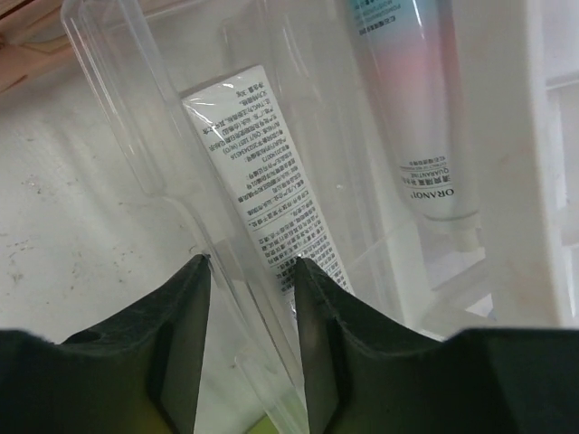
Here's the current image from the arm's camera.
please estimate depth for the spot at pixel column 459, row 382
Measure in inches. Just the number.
1.5
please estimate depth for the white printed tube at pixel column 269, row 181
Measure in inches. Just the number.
5.4
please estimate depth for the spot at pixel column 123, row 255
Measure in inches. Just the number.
11.1
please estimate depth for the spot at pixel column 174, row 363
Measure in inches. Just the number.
3.2
